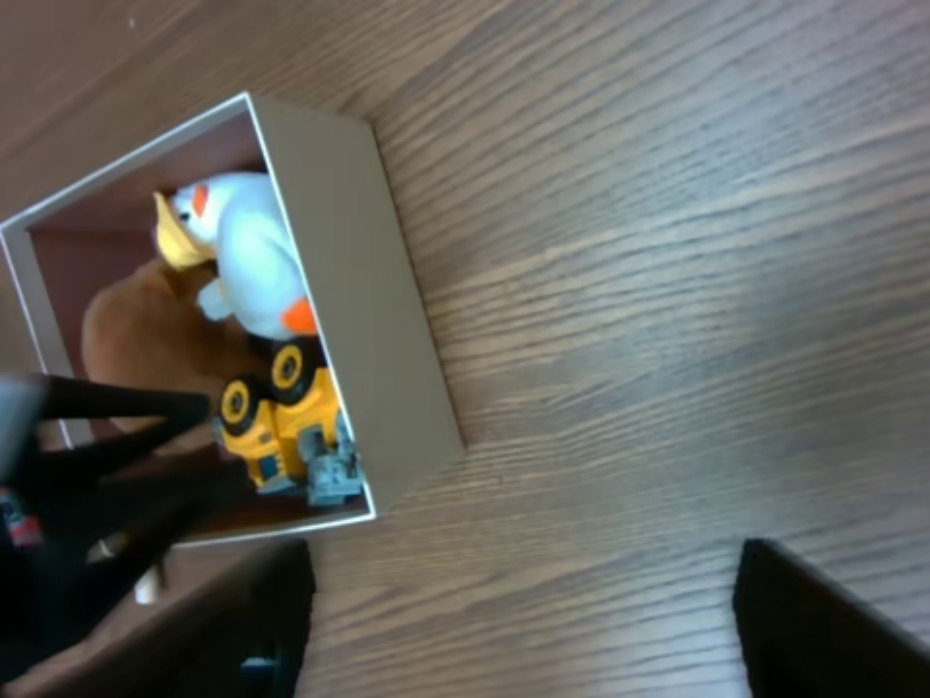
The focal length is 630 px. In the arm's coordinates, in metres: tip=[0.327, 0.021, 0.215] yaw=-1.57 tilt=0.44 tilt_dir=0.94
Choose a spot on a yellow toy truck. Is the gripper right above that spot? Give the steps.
Yellow toy truck: pixel (279, 415)
Where the gripper would land: (682, 341)
Error right in the picture ≈ -0.191 m
Error up in the picture ≈ -0.041 m
Picture right, in the arm's axes = (cos(yaw), sin(yaw)) = (cos(-1.57), sin(-1.57)) = (0.001, -1.000)
Picture up, in the arm's axes = (-sin(yaw), cos(yaw)) = (1.000, 0.001)
Move = error right × picture right + error up × picture up = -0.191 × (0.001, -1.000) + (-0.041) × (1.000, 0.001) = (-0.041, 0.191) m
New position = tip + move = (0.327, 0.021) + (-0.041, 0.191) = (0.286, 0.212) m
Distance to move = √((-0.041)² + 0.191²) = 0.195 m
Lined up (within 0.02 m)? 0.195 ≥ 0.02, so no
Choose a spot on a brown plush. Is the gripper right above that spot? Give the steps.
Brown plush: pixel (155, 348)
Where the gripper would land: (682, 341)
Error right in the picture ≈ -0.271 m
Error up in the picture ≈ -0.011 m
Picture right, in the arm's axes = (cos(yaw), sin(yaw)) = (cos(-1.57), sin(-1.57)) = (0.001, -1.000)
Picture up, in the arm's axes = (-sin(yaw), cos(yaw)) = (1.000, 0.001)
Move = error right × picture right + error up × picture up = -0.271 × (0.001, -1.000) + (-0.011) × (1.000, 0.001) = (-0.011, 0.271) m
New position = tip + move = (0.327, 0.021) + (-0.011, 0.271) = (0.316, 0.292) m
Distance to move = √((-0.011)² + 0.271²) = 0.271 m
Lined up (within 0.02 m)? 0.271 ≥ 0.02, so no
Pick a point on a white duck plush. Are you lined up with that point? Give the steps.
White duck plush: pixel (219, 220)
Where the gripper would land: (682, 341)
Error right in the picture ≈ -0.231 m
Error up in the picture ≈ 0.058 m
Picture right, in the arm's axes = (cos(yaw), sin(yaw)) = (cos(-1.57), sin(-1.57)) = (0.001, -1.000)
Picture up, in the arm's axes = (-sin(yaw), cos(yaw)) = (1.000, 0.001)
Move = error right × picture right + error up × picture up = -0.231 × (0.001, -1.000) + 0.058 × (1.000, 0.001) = (0.058, 0.231) m
New position = tip + move = (0.327, 0.021) + (0.058, 0.231) = (0.385, 0.252) m
Distance to move = √(0.058² + 0.231²) = 0.238 m
Lined up (within 0.02 m)? 0.238 ≥ 0.02, so no
